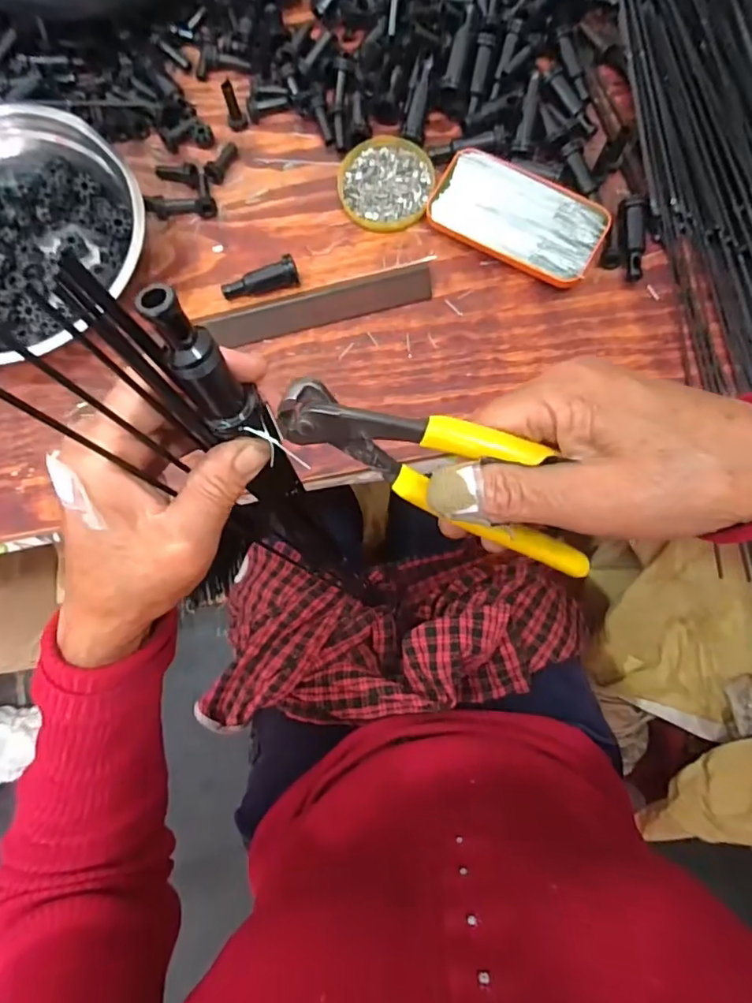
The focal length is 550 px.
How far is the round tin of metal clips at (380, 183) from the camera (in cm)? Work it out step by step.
Endpoints: (337, 182), (436, 182)
True size: about 8.8 cm
Apparent size = 436 - 337 = 99 px
Depth = focal length * true size / apparent size = 550 * 8.8 / 99 = 48.9 cm
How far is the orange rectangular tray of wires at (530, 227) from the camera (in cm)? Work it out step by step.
Endpoints: (441, 176), (600, 252)
True size: about 14.9 cm
Apparent size = sqrt((600 - 441)^2 + (252 - 176)^2) = 176 px
Depth = focal length * true size / apparent size = 550 * 14.9 / 176 = 46.6 cm
